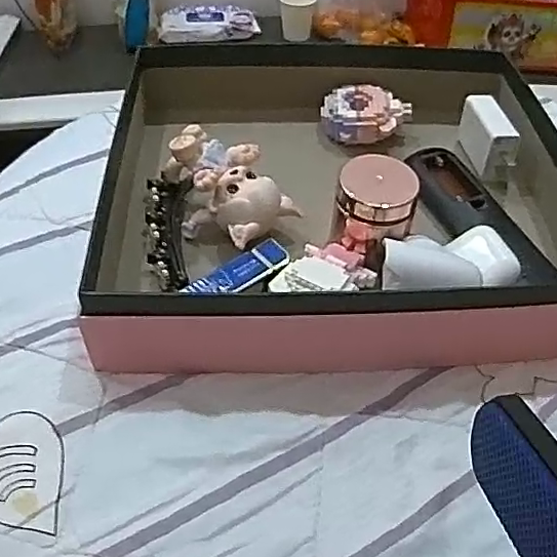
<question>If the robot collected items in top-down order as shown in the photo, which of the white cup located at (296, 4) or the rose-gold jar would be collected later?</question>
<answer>The rose-gold jar.</answer>
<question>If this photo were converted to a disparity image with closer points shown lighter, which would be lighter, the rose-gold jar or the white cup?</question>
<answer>The rose-gold jar.</answer>
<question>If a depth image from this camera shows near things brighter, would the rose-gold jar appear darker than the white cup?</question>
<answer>No.</answer>
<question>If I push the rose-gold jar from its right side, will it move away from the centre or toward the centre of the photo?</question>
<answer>Toward the centre.</answer>
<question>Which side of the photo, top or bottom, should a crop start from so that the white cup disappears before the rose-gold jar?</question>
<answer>Top.</answer>
